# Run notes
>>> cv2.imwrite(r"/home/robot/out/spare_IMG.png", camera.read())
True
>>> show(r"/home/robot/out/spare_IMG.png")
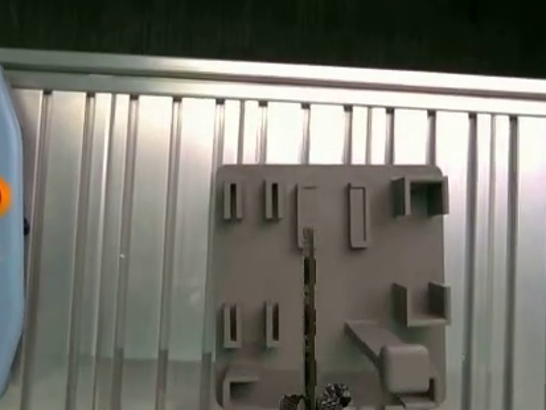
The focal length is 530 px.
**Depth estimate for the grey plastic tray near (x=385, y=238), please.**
Roughly 18.7 in

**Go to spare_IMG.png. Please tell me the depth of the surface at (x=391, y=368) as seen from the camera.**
Roughly 13.1 in

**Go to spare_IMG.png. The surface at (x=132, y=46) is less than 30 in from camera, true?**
Nope

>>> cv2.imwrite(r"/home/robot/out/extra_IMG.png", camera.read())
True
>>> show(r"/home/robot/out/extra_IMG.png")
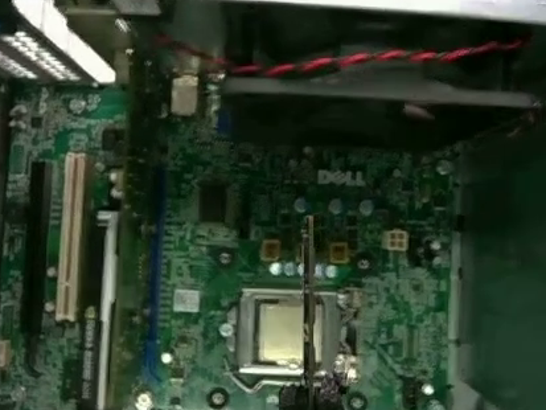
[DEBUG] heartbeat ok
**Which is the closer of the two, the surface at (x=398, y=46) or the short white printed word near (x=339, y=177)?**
The surface at (x=398, y=46)

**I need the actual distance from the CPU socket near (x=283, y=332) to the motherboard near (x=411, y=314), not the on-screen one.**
Roughly 2.8 in

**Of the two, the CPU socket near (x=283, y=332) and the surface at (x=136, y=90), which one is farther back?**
The CPU socket near (x=283, y=332)

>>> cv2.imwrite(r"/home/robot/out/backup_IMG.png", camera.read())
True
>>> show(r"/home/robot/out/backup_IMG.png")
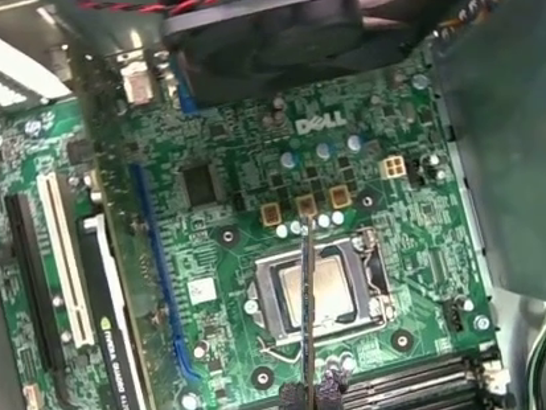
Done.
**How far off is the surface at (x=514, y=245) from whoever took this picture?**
Roughly 9.9 in

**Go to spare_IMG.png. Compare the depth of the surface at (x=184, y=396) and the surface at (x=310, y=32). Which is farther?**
The surface at (x=310, y=32)

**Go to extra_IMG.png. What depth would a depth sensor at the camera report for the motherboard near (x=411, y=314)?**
Roughly 11.3 in

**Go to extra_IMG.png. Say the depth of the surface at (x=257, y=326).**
Roughly 11.0 in

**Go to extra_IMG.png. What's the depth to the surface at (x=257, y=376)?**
Roughly 11.1 in

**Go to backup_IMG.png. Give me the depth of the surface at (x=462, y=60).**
Roughly 10.2 in

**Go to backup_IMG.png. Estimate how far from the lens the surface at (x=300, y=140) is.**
Roughly 10.9 in

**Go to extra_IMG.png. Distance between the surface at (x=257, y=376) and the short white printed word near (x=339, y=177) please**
Roughly 4.6 in

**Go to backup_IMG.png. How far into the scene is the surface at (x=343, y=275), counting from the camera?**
Roughly 10.6 in

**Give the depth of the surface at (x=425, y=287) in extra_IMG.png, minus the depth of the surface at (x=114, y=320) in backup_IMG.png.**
3.5 in

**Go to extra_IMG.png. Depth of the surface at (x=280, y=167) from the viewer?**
Roughly 11.3 in

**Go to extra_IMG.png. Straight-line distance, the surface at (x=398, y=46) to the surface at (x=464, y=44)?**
Roughly 0.8 in

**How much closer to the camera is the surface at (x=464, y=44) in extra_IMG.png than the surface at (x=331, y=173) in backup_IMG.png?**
5.1 in

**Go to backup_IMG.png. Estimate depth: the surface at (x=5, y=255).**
Roughly 10.3 in

